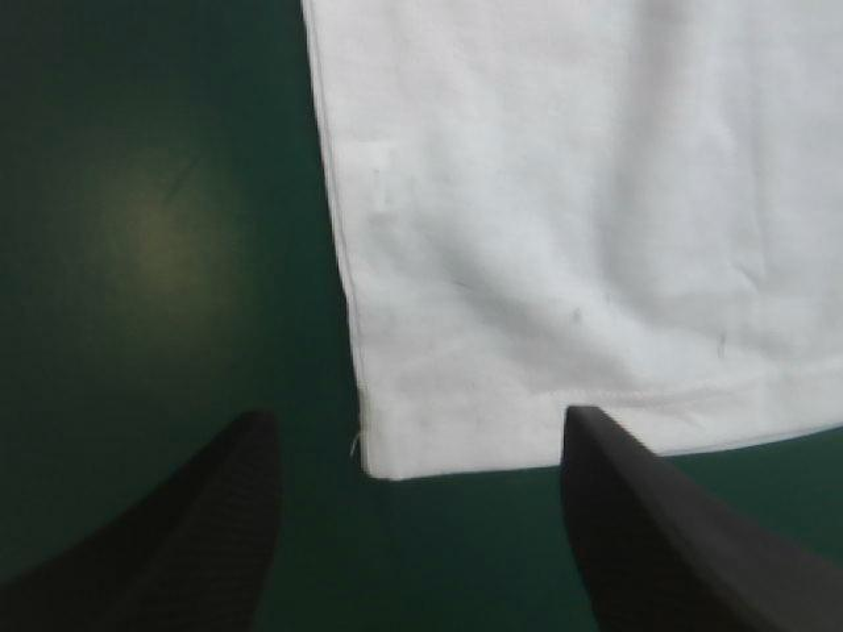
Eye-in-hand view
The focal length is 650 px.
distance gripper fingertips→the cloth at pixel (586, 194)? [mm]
That's about 97mm.
